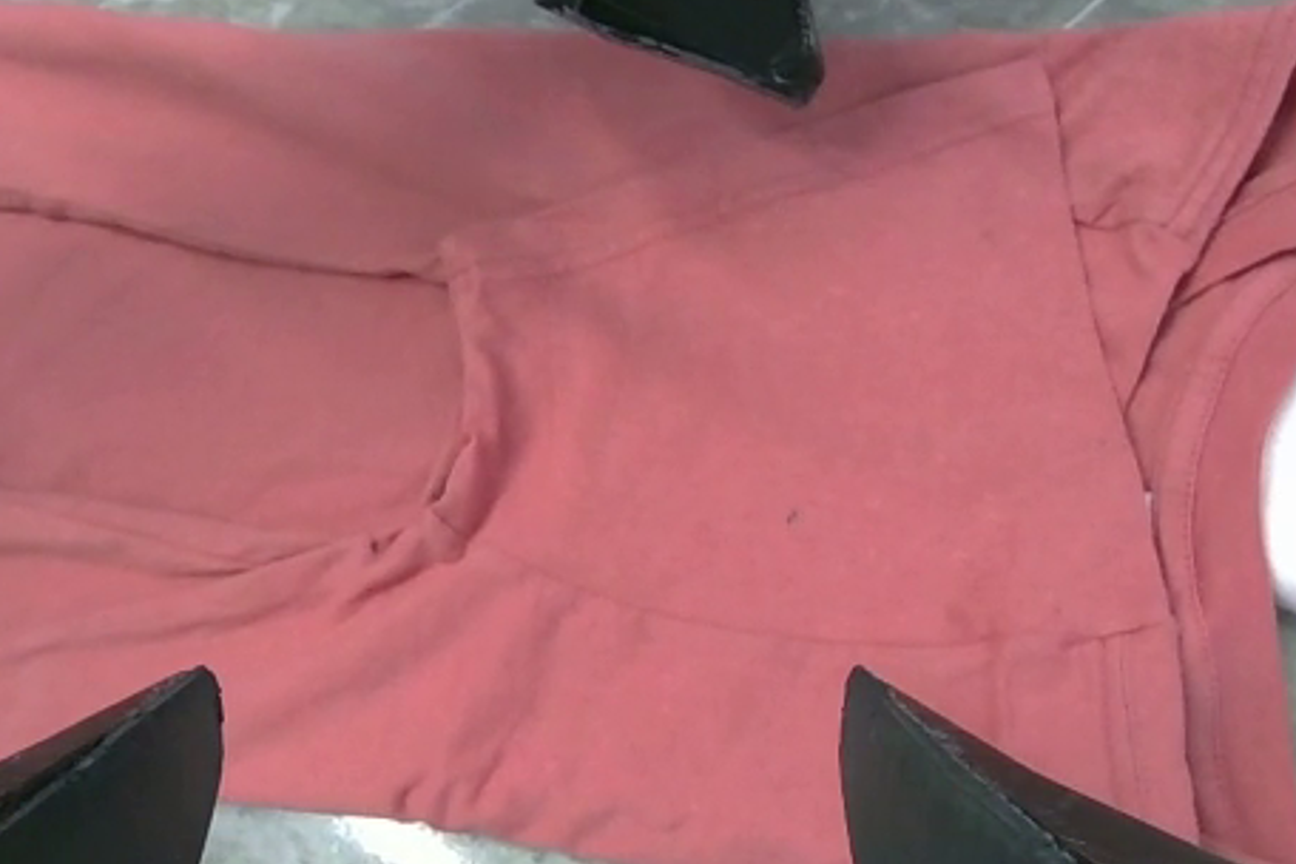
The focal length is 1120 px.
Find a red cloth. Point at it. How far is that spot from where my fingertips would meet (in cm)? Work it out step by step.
Where the fingertips would meet: pixel (525, 702), depth: about 14.9 cm
Red cloth: pixel (527, 399), depth: about 36.0 cm
Ahead = object depth - fingertip depth = 36.0 - 14.9 = 21.1 cm
Right of the fingertips: about -0.7 cm
Down from the fingertips: about -7.1 cm
Distance = sqrt(ahead^2 + right^2 + down^2) = sqrt(21.1^2 + (-0.7)^2 + (-7.1)^2) = 22.3 cm
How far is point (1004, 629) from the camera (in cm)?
30.6
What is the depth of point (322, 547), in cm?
37.4
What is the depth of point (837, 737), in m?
0.316
